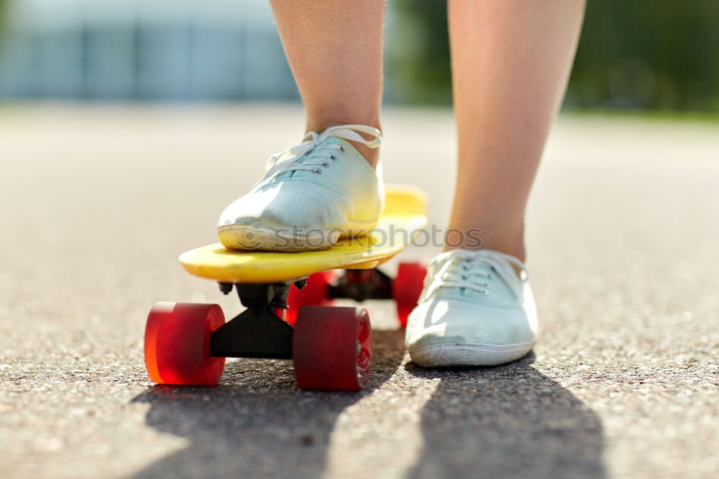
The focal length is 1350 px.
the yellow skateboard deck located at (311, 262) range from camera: 39.7 in
